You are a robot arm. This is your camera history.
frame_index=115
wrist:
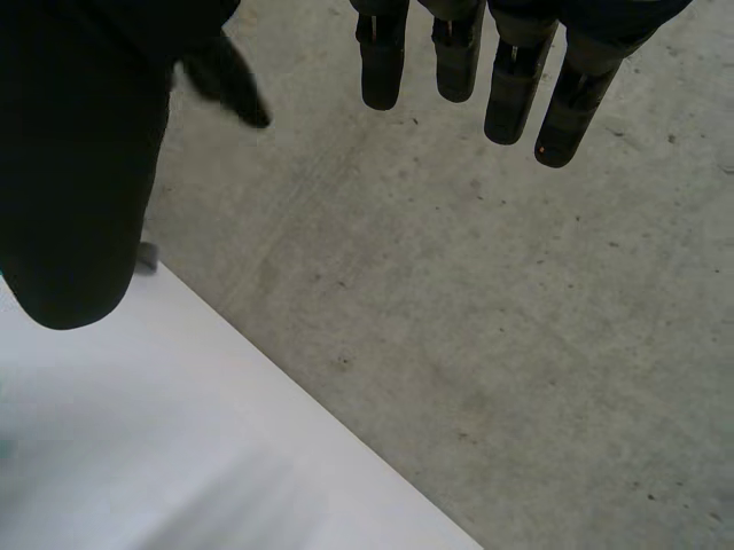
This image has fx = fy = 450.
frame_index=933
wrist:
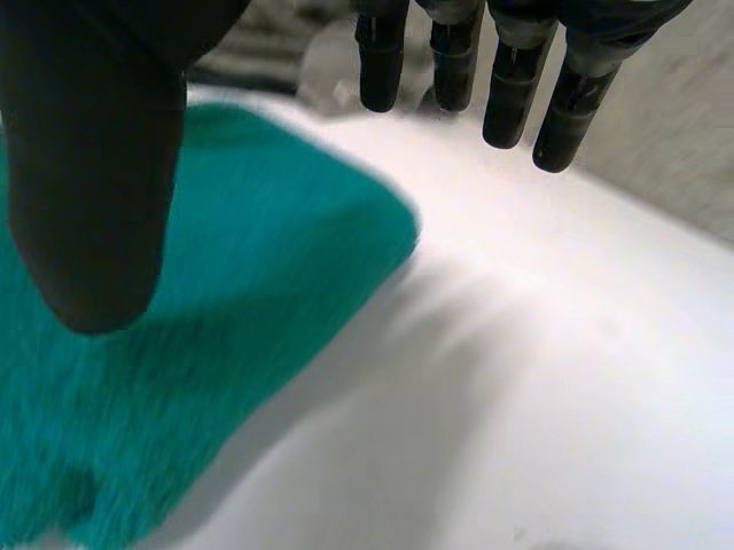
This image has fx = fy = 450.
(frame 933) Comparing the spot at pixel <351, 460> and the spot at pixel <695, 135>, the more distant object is the spot at pixel <695, 135>.
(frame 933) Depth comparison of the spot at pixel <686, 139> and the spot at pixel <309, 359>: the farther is the spot at pixel <686, 139>.
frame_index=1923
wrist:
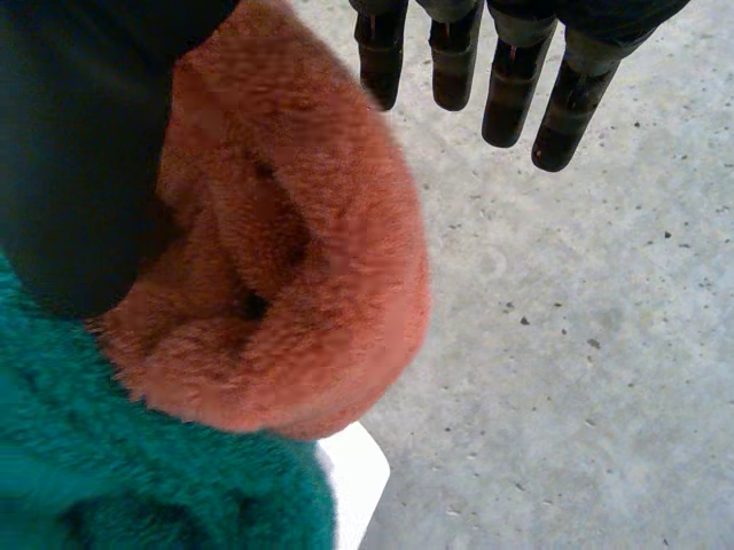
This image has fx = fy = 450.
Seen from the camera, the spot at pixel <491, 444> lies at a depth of 47.8 cm.
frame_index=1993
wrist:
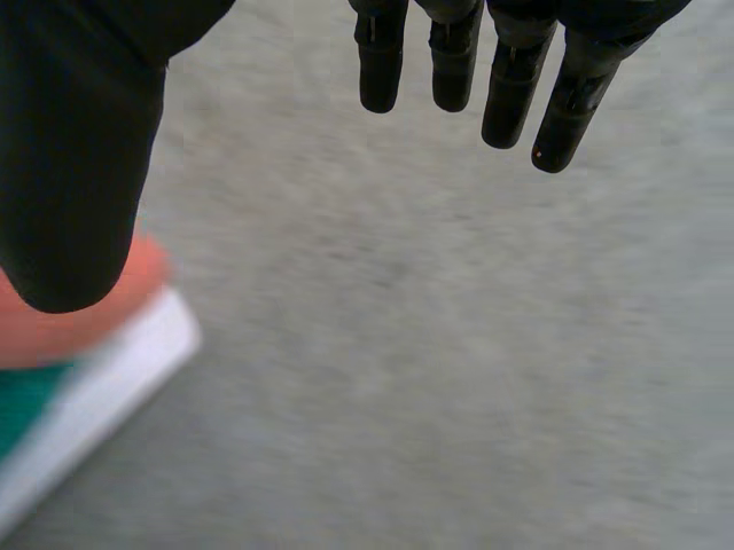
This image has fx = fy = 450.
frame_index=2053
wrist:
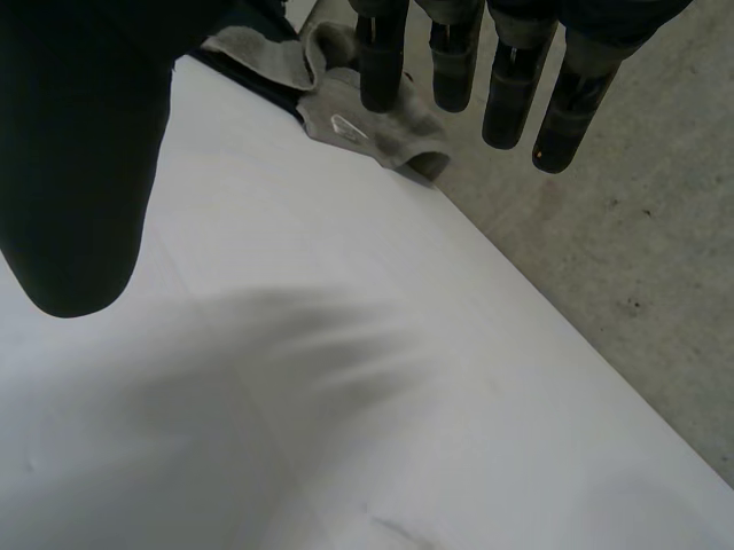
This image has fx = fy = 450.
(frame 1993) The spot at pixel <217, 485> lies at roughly 64.9 cm from the camera.
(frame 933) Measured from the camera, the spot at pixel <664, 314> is 32.1 cm away.
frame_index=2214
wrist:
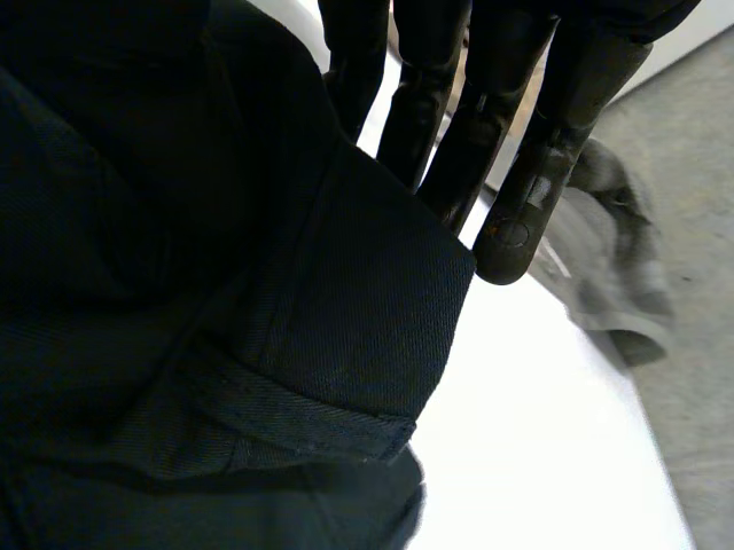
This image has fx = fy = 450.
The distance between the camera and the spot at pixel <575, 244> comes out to 47.1 cm.
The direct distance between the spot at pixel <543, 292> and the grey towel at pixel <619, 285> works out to 14.4 cm.
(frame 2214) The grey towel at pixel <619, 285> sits 51.4 cm from the camera.
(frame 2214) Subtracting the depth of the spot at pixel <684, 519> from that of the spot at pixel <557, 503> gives -18.4 cm.
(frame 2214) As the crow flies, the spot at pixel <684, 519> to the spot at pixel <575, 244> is 30.3 cm.
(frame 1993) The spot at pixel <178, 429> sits 63.6 cm from the camera.
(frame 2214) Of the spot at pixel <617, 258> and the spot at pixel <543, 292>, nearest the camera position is the spot at pixel <543, 292>.
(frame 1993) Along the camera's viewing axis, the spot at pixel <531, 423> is 65.1 cm out.
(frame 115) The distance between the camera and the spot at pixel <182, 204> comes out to 75.5 cm.
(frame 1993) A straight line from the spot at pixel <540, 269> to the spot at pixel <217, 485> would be 55.2 cm long.
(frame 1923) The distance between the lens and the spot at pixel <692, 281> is 47.5 cm.
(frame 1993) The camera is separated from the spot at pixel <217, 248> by 60.2 cm.
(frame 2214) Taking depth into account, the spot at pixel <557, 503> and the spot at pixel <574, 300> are 26.4 cm apart.
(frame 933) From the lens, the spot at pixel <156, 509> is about 13.0 cm away.
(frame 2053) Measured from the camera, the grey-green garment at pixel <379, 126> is 64.8 cm away.
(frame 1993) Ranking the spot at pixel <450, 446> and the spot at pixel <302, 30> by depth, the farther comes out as the spot at pixel <450, 446>.
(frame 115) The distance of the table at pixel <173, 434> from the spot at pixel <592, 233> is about 56.3 cm.
